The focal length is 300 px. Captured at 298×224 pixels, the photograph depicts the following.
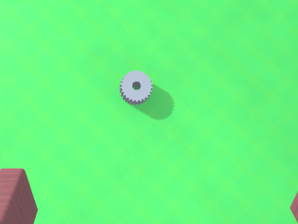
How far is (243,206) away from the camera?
188 millimetres

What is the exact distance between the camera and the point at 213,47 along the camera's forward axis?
0.667 feet

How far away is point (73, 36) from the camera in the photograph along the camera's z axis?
0.630 ft

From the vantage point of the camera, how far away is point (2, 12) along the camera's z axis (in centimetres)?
18.9

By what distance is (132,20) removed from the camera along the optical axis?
19.9 cm

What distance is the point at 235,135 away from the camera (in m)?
0.195

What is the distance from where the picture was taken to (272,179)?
19.3 cm

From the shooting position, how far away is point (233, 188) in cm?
18.9

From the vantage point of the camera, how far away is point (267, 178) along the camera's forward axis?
0.193 meters
